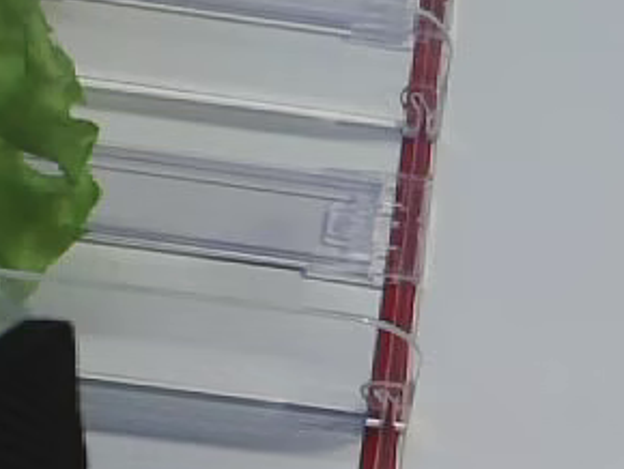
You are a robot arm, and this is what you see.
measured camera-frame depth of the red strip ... 33.7 centimetres
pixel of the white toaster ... Can't see any white toaster
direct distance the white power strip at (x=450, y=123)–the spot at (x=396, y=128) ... Not in the image
